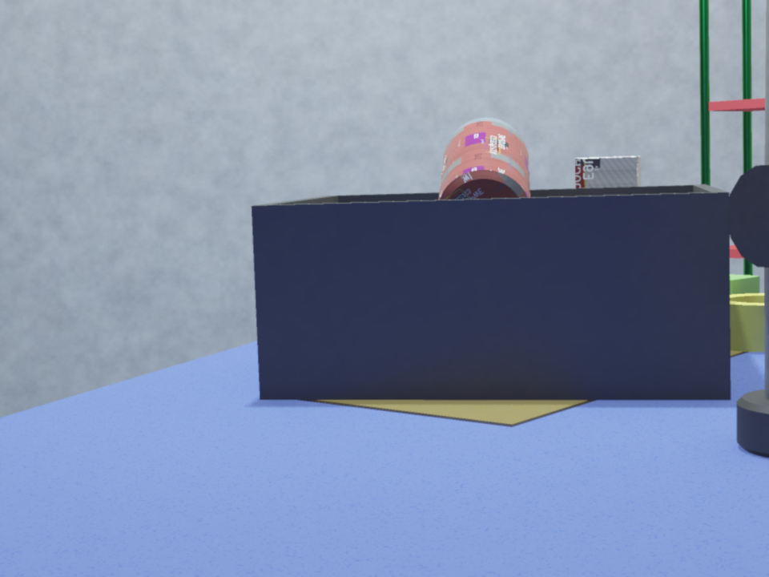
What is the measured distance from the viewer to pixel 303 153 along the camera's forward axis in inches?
148.53

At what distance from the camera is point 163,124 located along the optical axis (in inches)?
148.17

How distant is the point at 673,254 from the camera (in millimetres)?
1042

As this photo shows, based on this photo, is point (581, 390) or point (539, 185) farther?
point (539, 185)

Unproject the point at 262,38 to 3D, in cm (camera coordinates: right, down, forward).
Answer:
(-35.8, -73.1, 374.0)

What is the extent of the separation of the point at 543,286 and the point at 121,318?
2.906 metres

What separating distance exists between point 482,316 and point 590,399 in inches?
4.48

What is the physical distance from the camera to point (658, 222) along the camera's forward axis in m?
1.041

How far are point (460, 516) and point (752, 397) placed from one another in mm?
263

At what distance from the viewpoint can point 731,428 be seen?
949 millimetres

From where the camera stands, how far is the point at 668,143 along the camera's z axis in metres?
3.772

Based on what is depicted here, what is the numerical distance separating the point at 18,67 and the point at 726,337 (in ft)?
10.182

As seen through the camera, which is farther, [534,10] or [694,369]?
[534,10]

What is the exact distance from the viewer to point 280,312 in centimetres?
110.7

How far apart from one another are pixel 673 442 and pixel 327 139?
9.636 ft

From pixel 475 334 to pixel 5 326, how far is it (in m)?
2.999

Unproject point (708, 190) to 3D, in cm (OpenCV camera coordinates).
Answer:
(28.0, -8.5, 110.3)

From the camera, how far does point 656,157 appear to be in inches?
148.65

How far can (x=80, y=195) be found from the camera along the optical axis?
12.411 ft

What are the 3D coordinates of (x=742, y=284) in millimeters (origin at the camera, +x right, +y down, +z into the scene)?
(394, -4, 1405)

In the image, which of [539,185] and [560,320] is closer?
[560,320]
